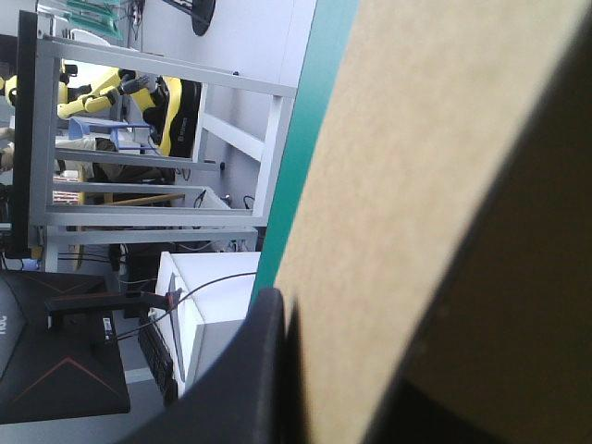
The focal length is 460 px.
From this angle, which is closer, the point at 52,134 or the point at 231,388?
the point at 231,388

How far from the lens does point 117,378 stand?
1.30 metres

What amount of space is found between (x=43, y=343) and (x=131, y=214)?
53.4 centimetres

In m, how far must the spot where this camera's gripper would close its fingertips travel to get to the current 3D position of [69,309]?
1.46

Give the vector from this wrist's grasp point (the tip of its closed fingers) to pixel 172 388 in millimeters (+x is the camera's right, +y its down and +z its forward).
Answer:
(-403, 606, 1426)

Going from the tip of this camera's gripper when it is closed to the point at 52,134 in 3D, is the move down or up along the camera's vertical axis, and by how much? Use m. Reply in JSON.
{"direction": "up", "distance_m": 0.246}

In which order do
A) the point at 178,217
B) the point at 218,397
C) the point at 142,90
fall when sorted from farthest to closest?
the point at 142,90 > the point at 178,217 > the point at 218,397

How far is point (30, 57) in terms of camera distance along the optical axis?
4.421 feet

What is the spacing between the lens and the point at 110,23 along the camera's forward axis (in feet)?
10.80

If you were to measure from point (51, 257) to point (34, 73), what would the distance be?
744mm

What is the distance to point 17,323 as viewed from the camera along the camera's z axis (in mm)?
1374

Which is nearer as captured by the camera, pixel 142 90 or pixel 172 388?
pixel 172 388

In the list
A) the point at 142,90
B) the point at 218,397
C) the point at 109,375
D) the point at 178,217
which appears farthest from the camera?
the point at 142,90

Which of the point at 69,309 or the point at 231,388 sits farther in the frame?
the point at 69,309

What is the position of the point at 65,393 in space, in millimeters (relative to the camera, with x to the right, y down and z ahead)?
(-591, 508, 1204)

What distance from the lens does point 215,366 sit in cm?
8.0

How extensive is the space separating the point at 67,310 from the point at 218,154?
1.63 meters

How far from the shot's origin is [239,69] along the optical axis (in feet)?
8.44

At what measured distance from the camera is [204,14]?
3.10m

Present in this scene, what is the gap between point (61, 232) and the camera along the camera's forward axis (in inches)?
68.41

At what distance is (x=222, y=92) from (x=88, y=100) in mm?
944

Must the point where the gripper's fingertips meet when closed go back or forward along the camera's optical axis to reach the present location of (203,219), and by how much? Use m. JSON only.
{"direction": "forward", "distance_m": 1.751}

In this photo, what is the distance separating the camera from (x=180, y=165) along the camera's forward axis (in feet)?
9.65

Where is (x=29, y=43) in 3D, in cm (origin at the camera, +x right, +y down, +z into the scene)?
(-76.0, -44.9, 133.6)

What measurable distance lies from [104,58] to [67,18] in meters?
1.95

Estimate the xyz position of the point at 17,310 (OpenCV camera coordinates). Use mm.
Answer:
(-845, 342, 1420)

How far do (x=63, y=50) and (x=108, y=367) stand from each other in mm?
1003
